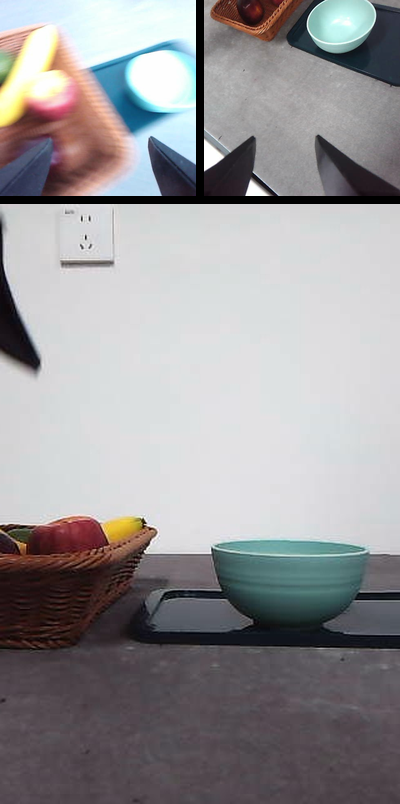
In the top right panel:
How much do I need to move up or down, in my own frame, to center the gripper on the plum at column 250, row 10?
a) down: 10.6 centimeters
b) up: 10.6 centimeters
b

How far ahead along the tool axis is the plum at column 250, row 10 from the TCP?
a) 9.9 centimeters
b) 38.1 centimeters
c) 24.3 centimeters
d) 15.5 centimeters
b

Can you see if the plum at column 250, row 10 is left of the fingertips?
a) Yes
b) No
a

